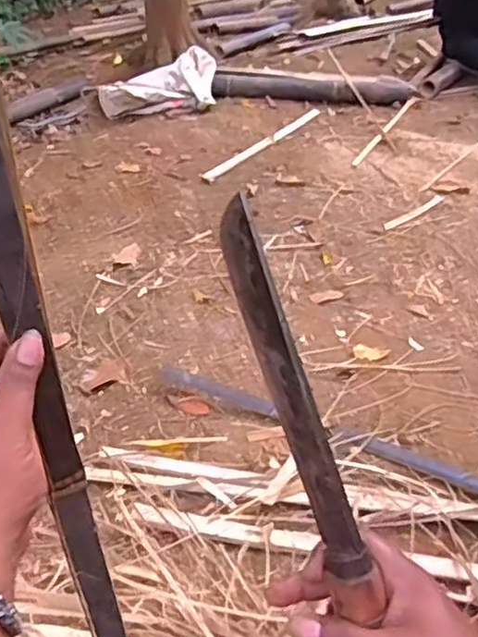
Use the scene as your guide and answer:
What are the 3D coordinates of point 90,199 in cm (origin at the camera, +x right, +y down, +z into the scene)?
(-48.6, -39.0, 216.6)

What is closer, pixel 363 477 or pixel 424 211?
pixel 363 477

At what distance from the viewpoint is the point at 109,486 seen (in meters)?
1.213

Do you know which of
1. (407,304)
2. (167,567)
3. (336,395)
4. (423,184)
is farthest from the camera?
(423,184)

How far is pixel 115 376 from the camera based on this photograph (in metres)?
1.473

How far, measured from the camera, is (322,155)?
8.358 feet

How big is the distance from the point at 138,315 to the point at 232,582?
0.805m

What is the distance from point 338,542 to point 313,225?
69.39 inches

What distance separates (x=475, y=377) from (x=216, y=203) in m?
1.011

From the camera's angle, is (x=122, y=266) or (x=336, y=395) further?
(x=122, y=266)

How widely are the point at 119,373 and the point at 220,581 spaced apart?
58.2 cm

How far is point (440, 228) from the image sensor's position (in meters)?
2.129

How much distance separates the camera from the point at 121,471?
1.222 m

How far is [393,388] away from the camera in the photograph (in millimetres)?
1492

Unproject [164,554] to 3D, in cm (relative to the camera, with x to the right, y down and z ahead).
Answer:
(-11.9, 37.1, 106.5)

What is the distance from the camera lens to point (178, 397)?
4.680 feet

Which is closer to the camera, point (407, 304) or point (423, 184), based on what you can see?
point (407, 304)

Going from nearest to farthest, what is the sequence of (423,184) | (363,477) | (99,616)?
(99,616)
(363,477)
(423,184)

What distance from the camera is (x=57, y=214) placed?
2.063m

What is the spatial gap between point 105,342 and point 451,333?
0.847 m

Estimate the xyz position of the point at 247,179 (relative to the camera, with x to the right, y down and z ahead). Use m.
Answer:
(0.028, -0.489, 2.363)

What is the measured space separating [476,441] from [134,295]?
2.883 feet

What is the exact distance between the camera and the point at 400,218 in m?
2.151
